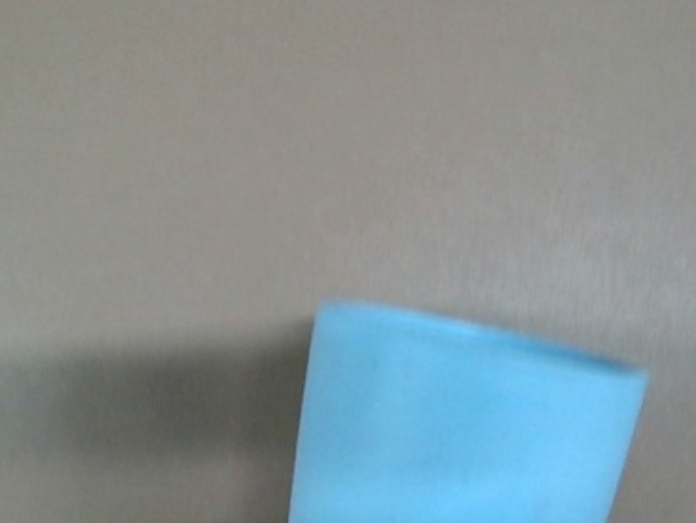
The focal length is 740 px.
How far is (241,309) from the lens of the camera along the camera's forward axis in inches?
8.48

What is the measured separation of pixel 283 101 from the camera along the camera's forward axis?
0.729 ft

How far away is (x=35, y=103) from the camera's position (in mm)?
230

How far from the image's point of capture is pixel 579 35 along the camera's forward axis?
0.708 feet

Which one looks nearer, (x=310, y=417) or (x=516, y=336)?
(x=310, y=417)

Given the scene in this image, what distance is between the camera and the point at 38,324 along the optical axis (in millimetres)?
221

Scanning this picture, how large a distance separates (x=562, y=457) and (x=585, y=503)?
0.053 ft

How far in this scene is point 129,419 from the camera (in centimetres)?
21.5

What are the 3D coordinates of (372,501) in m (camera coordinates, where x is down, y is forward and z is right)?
(0.054, 0.161, 0.005)

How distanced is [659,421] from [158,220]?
155mm

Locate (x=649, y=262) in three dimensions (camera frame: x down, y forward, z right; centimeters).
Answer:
(0.0, 20.4, 8.7)

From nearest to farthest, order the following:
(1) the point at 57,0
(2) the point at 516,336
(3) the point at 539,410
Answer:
(3) the point at 539,410
(2) the point at 516,336
(1) the point at 57,0

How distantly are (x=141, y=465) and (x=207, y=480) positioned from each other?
0.064 feet

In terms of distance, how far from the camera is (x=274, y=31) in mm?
226

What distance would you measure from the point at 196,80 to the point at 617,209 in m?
0.13

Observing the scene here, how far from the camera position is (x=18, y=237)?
0.739 ft

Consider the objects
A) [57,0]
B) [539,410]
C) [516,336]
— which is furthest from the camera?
[57,0]

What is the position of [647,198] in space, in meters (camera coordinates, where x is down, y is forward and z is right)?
(-0.019, 0.207, 0.087)

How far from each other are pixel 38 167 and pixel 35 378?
61 millimetres

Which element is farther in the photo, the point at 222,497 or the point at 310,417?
the point at 222,497

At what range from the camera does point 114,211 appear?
22.3 centimetres

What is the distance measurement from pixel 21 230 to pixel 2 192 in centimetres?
1.3

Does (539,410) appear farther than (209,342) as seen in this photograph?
No
